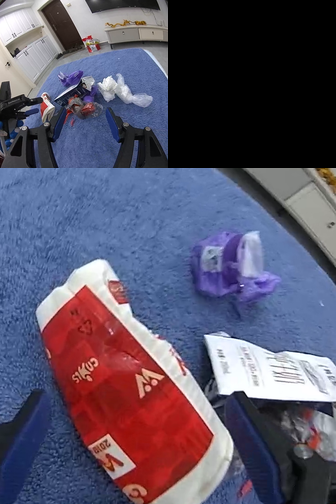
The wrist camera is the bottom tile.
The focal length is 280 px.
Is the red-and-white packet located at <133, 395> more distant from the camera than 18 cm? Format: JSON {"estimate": false}
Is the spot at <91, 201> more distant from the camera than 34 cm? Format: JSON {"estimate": false}
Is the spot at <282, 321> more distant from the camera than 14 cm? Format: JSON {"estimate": true}
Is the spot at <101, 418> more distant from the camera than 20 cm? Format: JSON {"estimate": false}
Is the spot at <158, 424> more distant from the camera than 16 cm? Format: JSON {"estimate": false}
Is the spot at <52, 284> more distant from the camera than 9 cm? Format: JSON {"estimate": true}
